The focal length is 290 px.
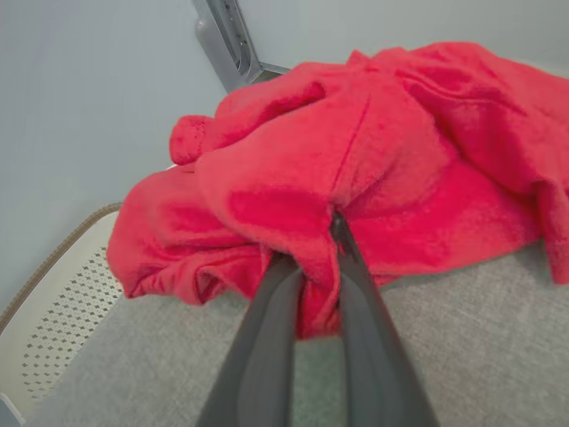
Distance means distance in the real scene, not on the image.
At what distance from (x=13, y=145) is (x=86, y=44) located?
15.7cm

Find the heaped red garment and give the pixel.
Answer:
[402, 147]

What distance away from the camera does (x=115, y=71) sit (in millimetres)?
423

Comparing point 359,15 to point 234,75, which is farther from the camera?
point 234,75

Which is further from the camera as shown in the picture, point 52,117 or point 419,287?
point 52,117

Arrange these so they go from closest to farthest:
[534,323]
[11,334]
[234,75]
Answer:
[534,323] < [11,334] < [234,75]

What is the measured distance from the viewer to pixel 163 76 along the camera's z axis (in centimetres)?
48.5

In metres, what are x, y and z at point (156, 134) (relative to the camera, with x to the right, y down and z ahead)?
(-0.225, -0.139, 0.520)

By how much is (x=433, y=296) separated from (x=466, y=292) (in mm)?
11

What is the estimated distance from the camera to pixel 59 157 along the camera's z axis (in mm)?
410

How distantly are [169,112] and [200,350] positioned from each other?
49.8 cm

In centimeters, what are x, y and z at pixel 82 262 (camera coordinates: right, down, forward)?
(-30.5, 7.4, 45.6)

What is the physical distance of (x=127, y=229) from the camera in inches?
5.18

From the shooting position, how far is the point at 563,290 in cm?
9.0

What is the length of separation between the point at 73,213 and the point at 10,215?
0.246ft

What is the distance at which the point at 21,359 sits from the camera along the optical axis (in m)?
0.416

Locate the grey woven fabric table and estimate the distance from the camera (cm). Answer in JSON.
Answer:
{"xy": [521, 355], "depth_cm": 8.5}

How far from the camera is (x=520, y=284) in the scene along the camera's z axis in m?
0.095

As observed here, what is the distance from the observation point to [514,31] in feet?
1.091
